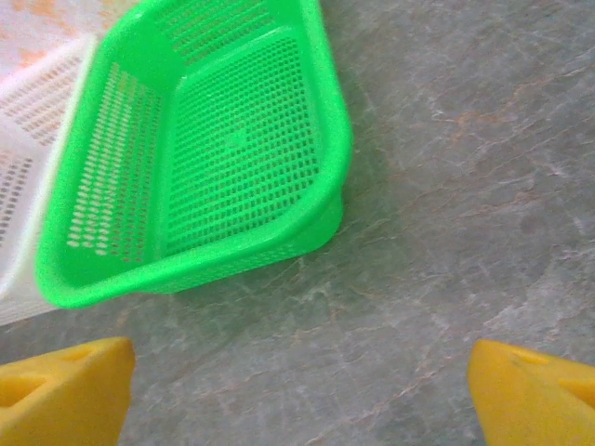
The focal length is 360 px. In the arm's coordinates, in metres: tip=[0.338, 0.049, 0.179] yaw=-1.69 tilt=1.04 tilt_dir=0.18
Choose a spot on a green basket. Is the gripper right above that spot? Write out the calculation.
Green basket: at (205, 162)
Going straight down, the gripper lands at: (419, 396)
Offset right in the picture ≈ -0.186 m
Offset up in the picture ≈ 0.233 m
Picture right, in the arm's axes = (cos(yaw), sin(yaw)) = (cos(-1.69), sin(-1.69)) = (-0.119, -0.993)
Picture up, in the arm's axes = (-sin(yaw), cos(yaw)) = (0.993, -0.119)
Move = offset right × picture right + offset up × picture up = -0.186 × (-0.119, -0.993) + 0.233 × (0.993, -0.119) = (0.254, 0.157) m
Goal = tip + move = (0.338, 0.049) + (0.254, 0.157) = (0.592, 0.206) m
Distance to move = √(0.254² + 0.157²) = 0.299 m
Lined up (within 0.02 m)? 0.299 ≥ 0.02, so no
